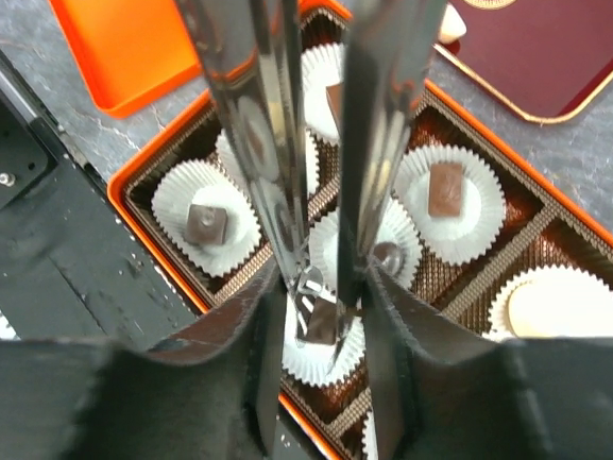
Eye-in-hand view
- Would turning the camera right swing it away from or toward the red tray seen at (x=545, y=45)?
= toward
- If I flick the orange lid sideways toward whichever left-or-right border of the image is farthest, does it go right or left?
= right
